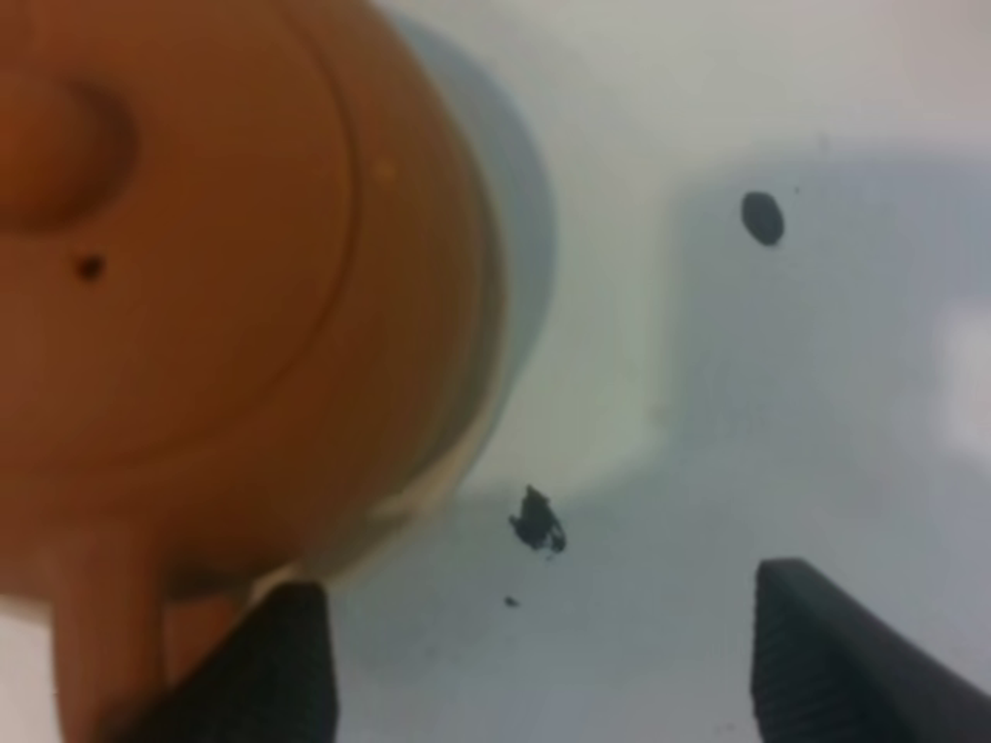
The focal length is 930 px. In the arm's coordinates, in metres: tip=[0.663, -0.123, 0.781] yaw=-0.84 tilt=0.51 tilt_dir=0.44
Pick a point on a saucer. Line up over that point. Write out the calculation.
Saucer: at (429, 489)
Going straight down, the gripper lands at: (486, 583)
Error right in the picture ≈ -0.009 m
Error up in the picture ≈ 0.016 m
Picture right, in the arm's axes = (cos(yaw), sin(yaw)) = (cos(-0.84), sin(-0.84)) = (0.667, -0.745)
Picture up, in the arm's axes = (-sin(yaw), cos(yaw)) = (0.745, 0.667)
Move = error right · picture right + error up · picture up = -0.009 · (0.667, -0.745) + 0.016 · (0.745, 0.667) = (0.006, 0.017) m
New position = tip + move = (0.663, -0.123) + (0.006, 0.017) = (0.669, -0.106) m
Length of the move = √(0.006² + 0.017²) = 0.018 m
Lined up to begin with (within 0.02 m)? 0.018 < 0.02, so yes
